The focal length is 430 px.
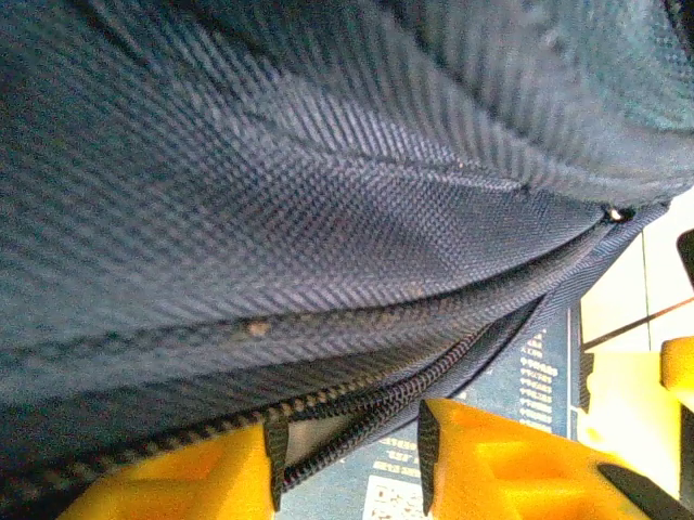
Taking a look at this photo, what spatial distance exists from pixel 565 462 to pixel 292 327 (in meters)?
0.046

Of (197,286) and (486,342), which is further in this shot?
(486,342)

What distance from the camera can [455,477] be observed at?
0.223 ft

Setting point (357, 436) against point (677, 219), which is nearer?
point (357, 436)

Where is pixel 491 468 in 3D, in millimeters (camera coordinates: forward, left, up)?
(67, -23, -33)

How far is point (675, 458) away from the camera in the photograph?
0.532 ft

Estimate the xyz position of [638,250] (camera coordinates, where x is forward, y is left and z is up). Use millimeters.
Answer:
(273, -188, 8)

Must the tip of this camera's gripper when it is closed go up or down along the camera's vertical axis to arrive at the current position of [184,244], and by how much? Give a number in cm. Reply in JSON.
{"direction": "up", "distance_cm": 3.6}

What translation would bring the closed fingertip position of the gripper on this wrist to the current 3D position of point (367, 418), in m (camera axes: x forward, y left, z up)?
(0.021, -0.004, -0.008)

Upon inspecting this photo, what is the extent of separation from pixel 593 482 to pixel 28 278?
7.5cm

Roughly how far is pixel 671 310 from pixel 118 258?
0.375 metres

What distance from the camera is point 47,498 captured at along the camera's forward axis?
5.4 cm

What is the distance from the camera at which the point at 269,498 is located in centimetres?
8.2

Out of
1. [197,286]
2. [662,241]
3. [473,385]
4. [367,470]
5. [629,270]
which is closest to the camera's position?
[197,286]

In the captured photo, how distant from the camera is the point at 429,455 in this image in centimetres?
8.6

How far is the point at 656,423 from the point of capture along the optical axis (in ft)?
0.537

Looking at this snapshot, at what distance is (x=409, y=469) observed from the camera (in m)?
0.135

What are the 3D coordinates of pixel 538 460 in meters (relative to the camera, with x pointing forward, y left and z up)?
(0.070, -0.032, -0.033)

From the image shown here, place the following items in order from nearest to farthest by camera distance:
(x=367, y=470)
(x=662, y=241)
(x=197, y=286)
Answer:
(x=197, y=286), (x=367, y=470), (x=662, y=241)

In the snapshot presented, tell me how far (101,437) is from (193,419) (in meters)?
0.011

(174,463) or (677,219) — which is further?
(677,219)

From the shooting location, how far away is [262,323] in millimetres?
62

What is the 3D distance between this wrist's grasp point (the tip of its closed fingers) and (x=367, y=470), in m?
0.042

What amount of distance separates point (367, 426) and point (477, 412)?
0.040m

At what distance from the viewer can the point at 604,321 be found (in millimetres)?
237

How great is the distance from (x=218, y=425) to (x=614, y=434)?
156mm

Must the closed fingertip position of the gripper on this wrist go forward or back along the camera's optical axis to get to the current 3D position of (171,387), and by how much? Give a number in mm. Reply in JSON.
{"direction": "back", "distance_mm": 37}
